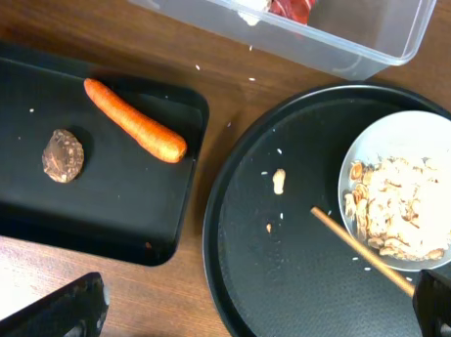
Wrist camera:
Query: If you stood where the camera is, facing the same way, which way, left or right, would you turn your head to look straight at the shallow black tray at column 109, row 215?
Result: Left.
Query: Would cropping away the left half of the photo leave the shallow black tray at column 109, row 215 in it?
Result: No.
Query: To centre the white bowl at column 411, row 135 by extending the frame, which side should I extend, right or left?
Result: Right.
